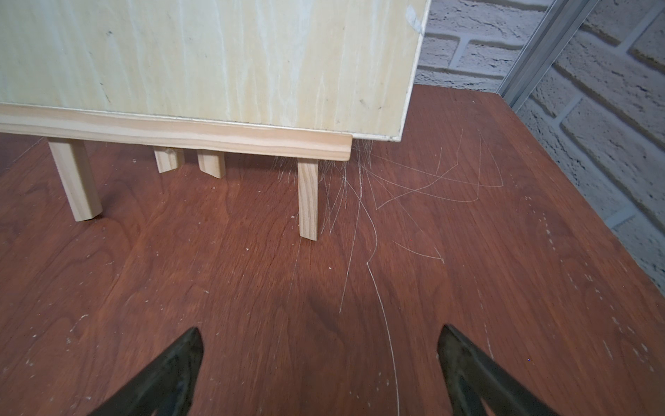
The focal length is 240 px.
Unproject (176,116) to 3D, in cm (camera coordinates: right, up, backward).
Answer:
(-9.4, 5.1, -13.7)

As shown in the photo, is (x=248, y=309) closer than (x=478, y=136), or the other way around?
(x=248, y=309)

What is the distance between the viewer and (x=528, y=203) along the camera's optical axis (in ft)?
0.861

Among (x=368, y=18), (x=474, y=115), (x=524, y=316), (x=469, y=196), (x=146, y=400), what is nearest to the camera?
(x=146, y=400)

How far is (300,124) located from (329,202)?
9.3cm

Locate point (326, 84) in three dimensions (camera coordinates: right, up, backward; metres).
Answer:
(-0.004, 0.064, -0.132)

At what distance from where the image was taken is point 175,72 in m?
0.127

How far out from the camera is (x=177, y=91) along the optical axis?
0.131 meters

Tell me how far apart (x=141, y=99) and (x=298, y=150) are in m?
0.095

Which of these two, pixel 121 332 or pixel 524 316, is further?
pixel 524 316

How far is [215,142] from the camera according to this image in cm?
13.7

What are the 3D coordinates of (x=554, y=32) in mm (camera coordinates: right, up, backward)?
(318, 233, -349)

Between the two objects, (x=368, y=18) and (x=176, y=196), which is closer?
(x=368, y=18)

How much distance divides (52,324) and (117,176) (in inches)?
4.77

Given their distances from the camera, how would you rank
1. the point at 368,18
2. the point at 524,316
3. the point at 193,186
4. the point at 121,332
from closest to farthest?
the point at 368,18, the point at 121,332, the point at 524,316, the point at 193,186

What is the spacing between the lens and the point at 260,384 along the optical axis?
0.137 metres

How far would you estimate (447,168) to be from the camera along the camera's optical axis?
0.279 m

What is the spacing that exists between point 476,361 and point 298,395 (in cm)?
10.5

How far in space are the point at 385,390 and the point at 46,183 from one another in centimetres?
31.3

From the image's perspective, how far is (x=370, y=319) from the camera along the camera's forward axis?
16.7cm

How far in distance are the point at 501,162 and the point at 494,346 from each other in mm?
215

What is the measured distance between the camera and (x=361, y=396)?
14.1cm

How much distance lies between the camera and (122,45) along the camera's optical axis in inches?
4.69
